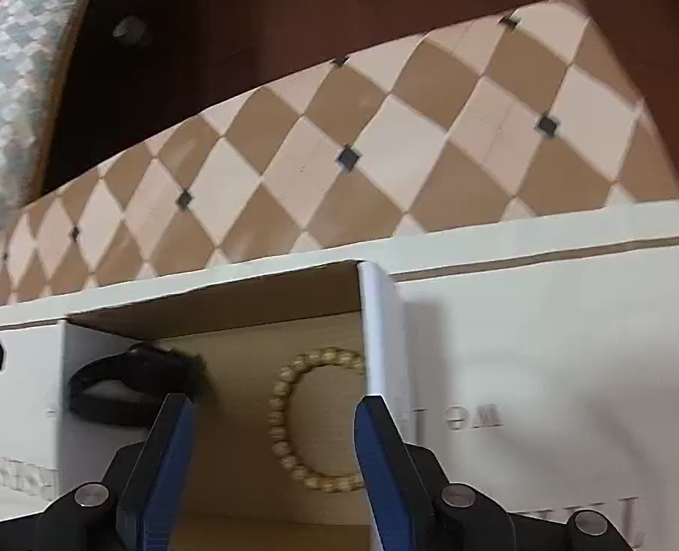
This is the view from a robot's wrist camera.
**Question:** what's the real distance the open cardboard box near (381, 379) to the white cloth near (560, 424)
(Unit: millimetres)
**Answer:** 106

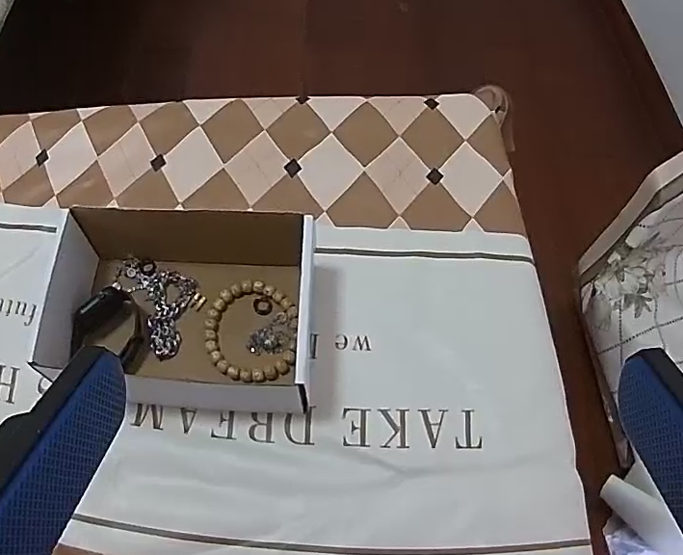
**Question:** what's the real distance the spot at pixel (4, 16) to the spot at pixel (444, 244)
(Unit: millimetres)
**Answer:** 685

